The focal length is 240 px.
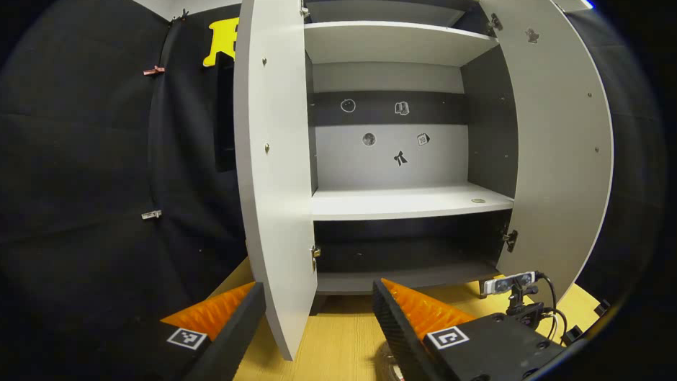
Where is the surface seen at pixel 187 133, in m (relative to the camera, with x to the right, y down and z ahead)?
(-0.641, -0.269, 0.801)

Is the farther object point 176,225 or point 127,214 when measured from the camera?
point 176,225

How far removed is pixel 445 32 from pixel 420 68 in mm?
249

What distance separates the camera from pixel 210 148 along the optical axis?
830 mm

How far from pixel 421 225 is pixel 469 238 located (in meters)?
0.169

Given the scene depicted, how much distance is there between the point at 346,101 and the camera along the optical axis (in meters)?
0.653

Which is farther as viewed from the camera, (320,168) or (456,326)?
(320,168)

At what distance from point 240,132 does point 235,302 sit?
0.471 feet

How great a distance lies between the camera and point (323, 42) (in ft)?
1.507

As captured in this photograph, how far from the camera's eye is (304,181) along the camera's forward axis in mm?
378

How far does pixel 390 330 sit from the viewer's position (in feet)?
0.331

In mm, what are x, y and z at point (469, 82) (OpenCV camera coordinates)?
(432, -380, 576)

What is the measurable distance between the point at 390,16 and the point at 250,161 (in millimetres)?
739

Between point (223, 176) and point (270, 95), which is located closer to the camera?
point (270, 95)

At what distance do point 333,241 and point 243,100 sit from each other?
60.1 cm

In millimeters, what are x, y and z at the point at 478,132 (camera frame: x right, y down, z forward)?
(432, -191, 587)

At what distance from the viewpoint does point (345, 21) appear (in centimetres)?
38.0

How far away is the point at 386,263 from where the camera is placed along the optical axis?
561 mm

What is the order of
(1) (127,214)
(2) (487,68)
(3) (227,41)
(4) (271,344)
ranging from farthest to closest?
1. (3) (227,41)
2. (1) (127,214)
3. (2) (487,68)
4. (4) (271,344)

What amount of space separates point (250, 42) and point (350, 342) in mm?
603

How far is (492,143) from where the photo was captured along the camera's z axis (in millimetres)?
519

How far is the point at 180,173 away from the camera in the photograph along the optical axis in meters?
0.835

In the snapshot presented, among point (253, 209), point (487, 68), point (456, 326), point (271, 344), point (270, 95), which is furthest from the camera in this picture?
point (487, 68)
